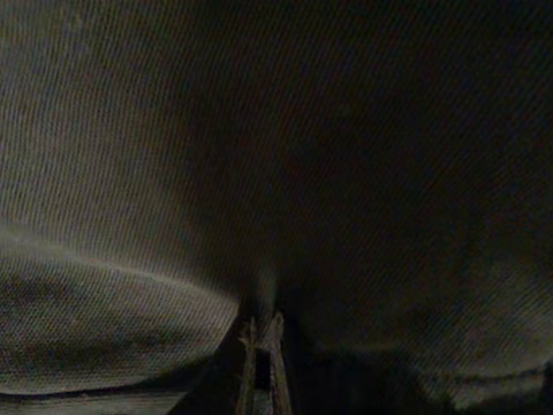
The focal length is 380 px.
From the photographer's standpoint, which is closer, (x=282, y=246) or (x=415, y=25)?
(x=415, y=25)

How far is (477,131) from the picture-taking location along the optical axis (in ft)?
0.247

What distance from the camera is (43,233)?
0.306 feet

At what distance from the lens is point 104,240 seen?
3.67 inches

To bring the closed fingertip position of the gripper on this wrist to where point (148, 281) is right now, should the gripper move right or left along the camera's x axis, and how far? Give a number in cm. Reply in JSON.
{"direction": "left", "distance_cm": 3.1}

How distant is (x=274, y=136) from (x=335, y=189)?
1.8cm

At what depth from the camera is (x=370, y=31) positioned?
69 mm

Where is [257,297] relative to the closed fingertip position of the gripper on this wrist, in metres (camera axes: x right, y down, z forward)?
(-0.002, -0.011, 0.003)

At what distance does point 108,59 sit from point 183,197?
0.108 feet

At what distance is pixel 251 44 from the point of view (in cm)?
7.1

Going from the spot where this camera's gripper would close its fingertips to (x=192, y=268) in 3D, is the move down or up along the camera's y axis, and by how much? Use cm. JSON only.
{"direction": "up", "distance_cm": 1.9}

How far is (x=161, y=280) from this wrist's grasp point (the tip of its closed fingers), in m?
0.031

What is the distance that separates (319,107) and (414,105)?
0.061 feet

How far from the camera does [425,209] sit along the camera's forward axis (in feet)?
0.274

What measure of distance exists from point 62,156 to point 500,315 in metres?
0.111

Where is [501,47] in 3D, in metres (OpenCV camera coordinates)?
(0.041, -0.029, 0.068)

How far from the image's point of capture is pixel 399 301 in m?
0.094

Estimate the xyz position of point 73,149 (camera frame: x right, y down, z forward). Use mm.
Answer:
(-46, -13, 83)

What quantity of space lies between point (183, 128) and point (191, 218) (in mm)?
22

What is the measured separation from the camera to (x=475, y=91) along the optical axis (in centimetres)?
7.2

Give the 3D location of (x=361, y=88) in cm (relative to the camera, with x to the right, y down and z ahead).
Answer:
(1.7, -2.3, 7.4)

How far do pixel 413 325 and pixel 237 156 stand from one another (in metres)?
0.062

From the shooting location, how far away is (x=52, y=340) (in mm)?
107

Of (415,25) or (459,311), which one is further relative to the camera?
(459,311)
